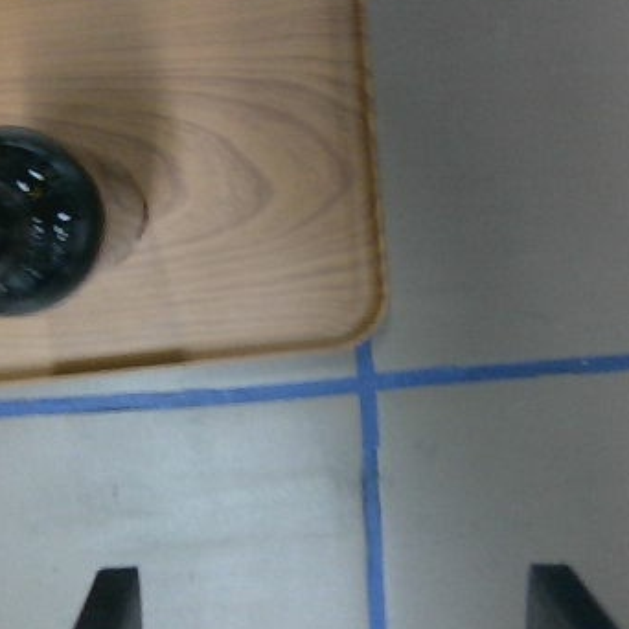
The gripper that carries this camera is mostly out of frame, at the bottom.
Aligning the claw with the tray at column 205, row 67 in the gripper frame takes 5 centimetres to the left and 14 centimetres up.
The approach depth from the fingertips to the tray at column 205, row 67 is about 29 centimetres.
